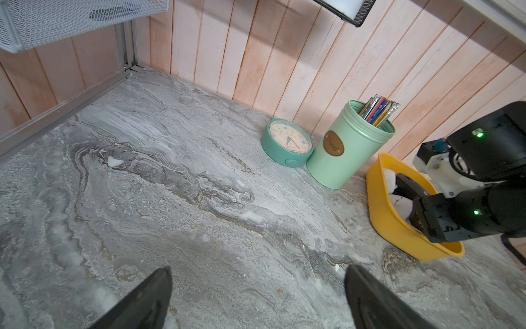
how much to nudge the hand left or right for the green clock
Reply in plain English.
Roughly 62 millimeters to the right.
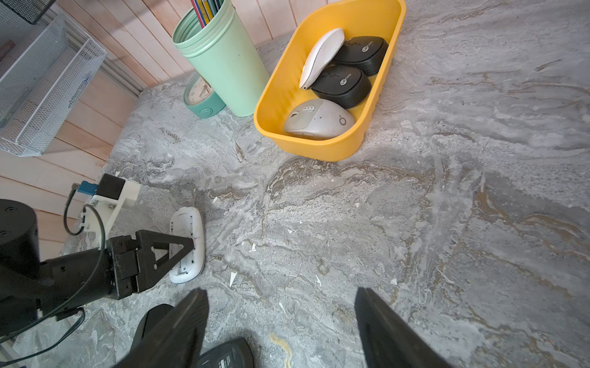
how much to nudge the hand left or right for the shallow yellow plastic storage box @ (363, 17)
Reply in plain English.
Roughly 124 millimeters to the right.
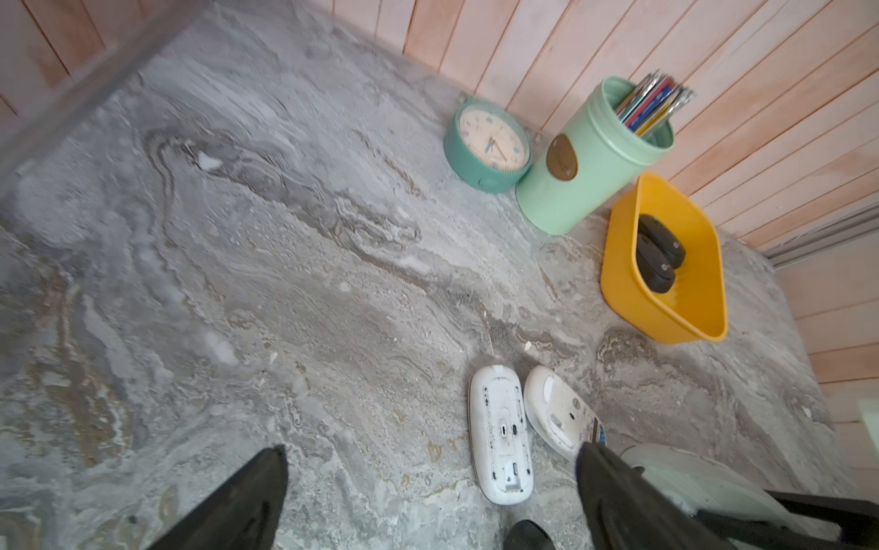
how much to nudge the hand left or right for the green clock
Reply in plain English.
Roughly 73 millimeters to the right.
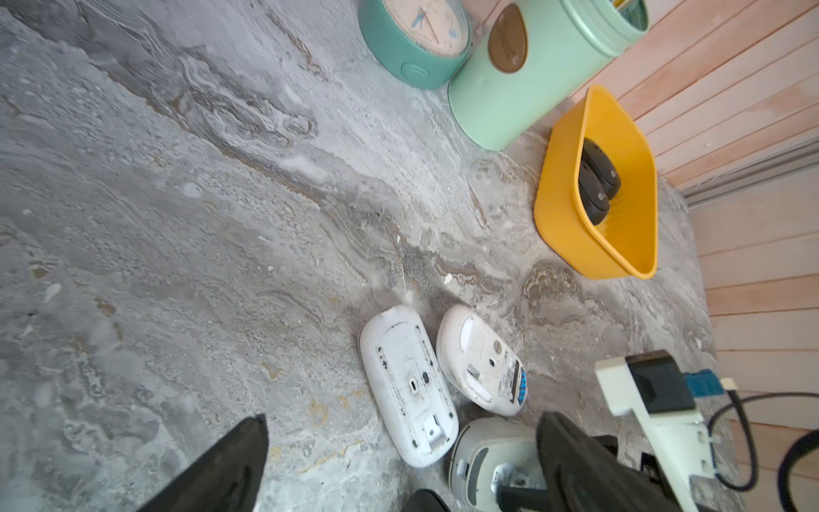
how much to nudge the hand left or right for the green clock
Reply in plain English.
Roughly 14 millimeters to the right.
